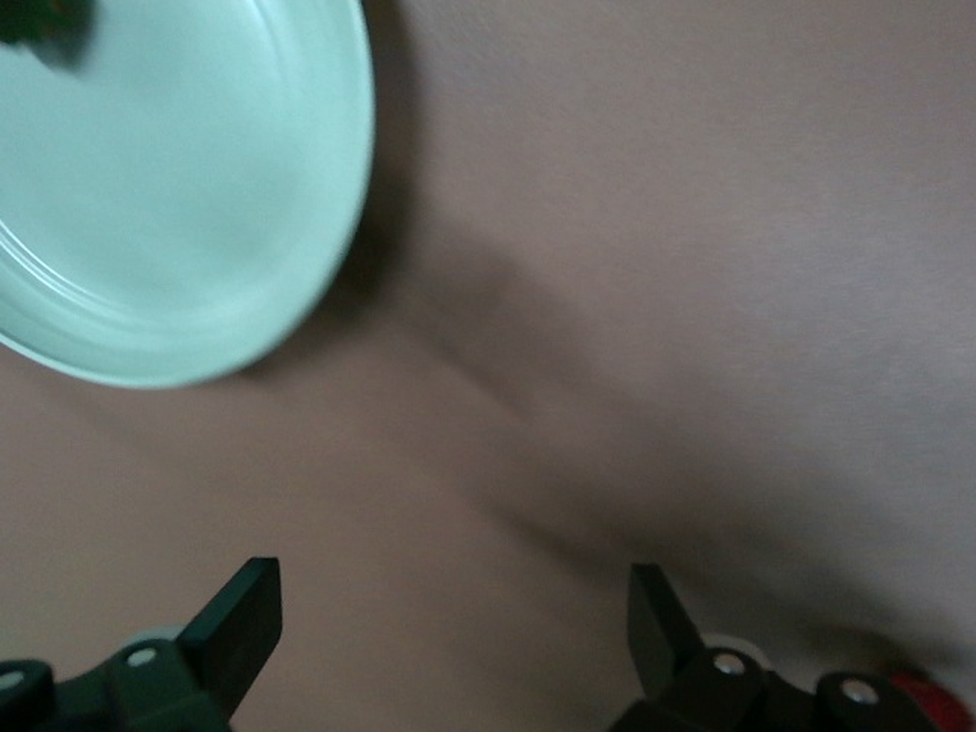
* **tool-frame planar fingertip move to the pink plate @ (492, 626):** Can't see any pink plate.
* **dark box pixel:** No dark box in view.
